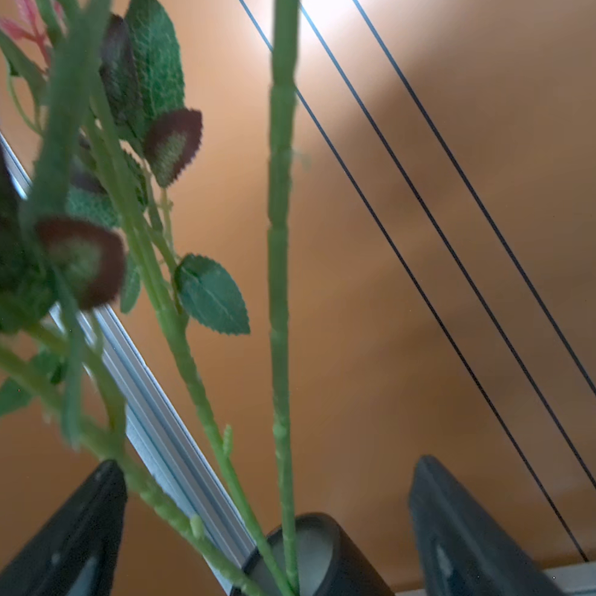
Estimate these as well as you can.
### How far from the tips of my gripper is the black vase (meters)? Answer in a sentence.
Measured at the fingertips, my distance to the black vase is 0.132 metres.

